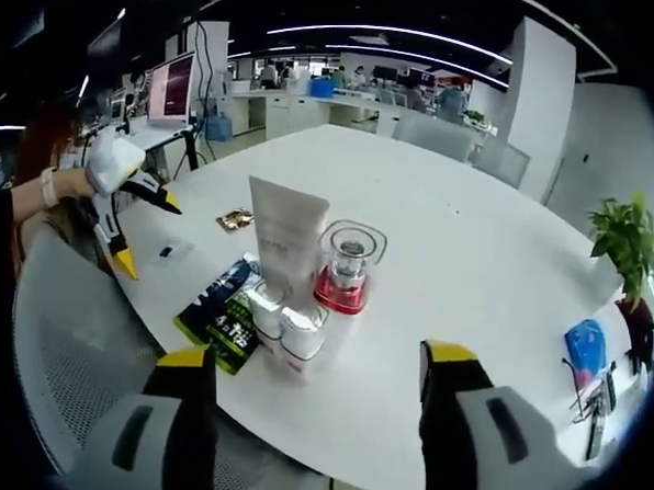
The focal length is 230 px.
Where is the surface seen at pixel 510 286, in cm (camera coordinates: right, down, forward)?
(35.7, 8.1, 33.8)

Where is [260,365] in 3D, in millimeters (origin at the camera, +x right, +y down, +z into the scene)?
(-71, 132, 220)

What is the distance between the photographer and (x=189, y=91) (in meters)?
0.446

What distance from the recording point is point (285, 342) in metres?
0.159

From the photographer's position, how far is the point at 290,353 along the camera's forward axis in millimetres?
164

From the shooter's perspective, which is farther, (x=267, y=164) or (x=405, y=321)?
(x=267, y=164)

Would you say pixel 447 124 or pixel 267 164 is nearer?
pixel 267 164

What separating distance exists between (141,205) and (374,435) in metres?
0.647

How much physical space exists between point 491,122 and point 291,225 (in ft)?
19.179

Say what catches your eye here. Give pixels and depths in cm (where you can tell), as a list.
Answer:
- white table (463, 266): 37.0 cm
- dark green sachet (225, 302): 27.4 cm
- potted plant (626, 245)
- tall white tube (286, 236): 15.0 cm
- grey mesh chair (68, 343)

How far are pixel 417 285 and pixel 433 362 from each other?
26.4cm

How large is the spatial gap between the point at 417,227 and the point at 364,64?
583.9 cm

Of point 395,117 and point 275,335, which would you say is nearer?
point 275,335

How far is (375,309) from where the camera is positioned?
11.52 inches

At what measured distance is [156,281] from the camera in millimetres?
283

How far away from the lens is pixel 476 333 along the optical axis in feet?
0.868

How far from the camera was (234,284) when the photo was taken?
0.979 feet

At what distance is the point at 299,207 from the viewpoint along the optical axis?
0.136 meters
